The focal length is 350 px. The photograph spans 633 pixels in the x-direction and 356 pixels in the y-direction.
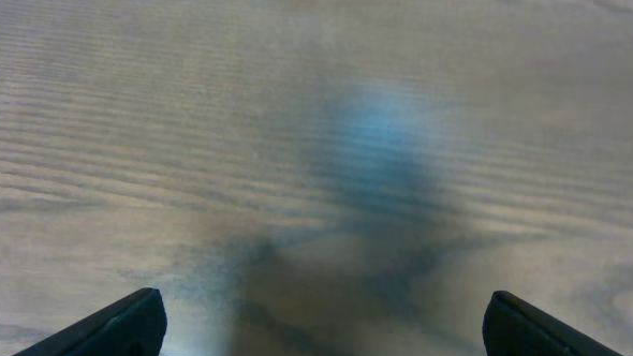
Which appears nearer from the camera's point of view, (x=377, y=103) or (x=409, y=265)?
(x=409, y=265)

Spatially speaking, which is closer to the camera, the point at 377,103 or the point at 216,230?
the point at 216,230

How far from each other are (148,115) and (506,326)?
8.25 inches

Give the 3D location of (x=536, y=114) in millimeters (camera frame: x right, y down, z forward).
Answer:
(142, -41, 221)

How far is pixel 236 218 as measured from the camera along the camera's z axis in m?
0.19

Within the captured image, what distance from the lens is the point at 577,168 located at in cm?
20.7

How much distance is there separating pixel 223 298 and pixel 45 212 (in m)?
0.11

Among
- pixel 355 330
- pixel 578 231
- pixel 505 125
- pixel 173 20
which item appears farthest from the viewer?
pixel 173 20

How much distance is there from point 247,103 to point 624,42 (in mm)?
273

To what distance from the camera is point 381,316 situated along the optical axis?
17.1 centimetres

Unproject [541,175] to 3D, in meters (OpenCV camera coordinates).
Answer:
(0.134, -0.002, 0.204)

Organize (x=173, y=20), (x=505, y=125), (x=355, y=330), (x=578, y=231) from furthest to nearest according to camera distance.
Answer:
(x=173, y=20) > (x=505, y=125) > (x=578, y=231) > (x=355, y=330)

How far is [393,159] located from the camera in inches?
8.08

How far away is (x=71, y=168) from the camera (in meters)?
0.20

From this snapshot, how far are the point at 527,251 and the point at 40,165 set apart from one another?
0.28 m

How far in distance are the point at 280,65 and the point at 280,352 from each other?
170 millimetres

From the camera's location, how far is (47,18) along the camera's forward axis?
239mm

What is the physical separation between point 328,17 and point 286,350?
214mm

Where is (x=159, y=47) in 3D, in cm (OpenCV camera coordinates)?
(-10.4, -8.6, 23.2)

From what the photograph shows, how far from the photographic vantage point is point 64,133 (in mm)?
205

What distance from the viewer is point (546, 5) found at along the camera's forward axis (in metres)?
0.26

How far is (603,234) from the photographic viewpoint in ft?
0.63

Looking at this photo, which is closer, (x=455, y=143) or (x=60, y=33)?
(x=455, y=143)
